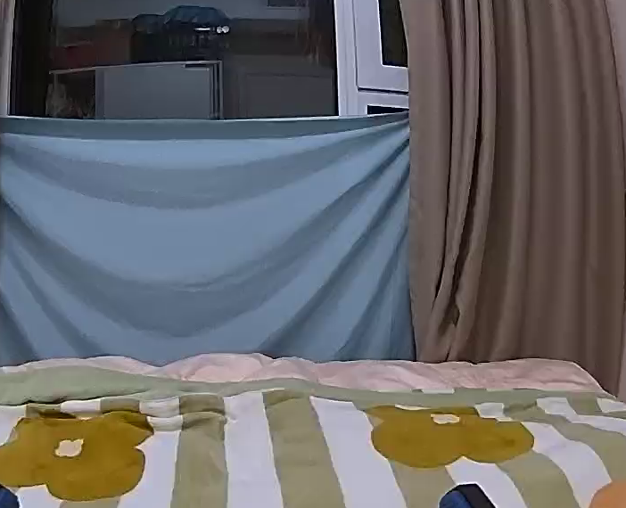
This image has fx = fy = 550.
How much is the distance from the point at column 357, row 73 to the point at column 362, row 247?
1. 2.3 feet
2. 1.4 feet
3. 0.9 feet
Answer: 2
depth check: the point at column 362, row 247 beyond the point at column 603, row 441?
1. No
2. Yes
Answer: 2
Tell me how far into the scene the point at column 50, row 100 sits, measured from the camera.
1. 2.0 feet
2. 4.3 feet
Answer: 2
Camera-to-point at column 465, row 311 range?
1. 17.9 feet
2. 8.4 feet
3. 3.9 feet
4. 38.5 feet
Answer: 3
